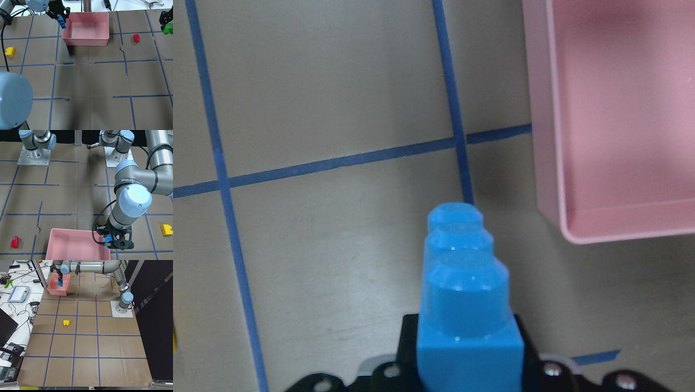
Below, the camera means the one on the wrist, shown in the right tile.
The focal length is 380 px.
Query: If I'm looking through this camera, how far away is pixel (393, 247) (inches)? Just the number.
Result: 14.9
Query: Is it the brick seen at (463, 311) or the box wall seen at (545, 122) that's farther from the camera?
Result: box wall
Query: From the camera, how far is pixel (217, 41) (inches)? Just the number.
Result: 14.3
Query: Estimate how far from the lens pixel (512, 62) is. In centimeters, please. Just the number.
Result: 36.4
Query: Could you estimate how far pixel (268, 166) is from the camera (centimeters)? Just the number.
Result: 37.1
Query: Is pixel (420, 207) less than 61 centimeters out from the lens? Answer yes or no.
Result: yes
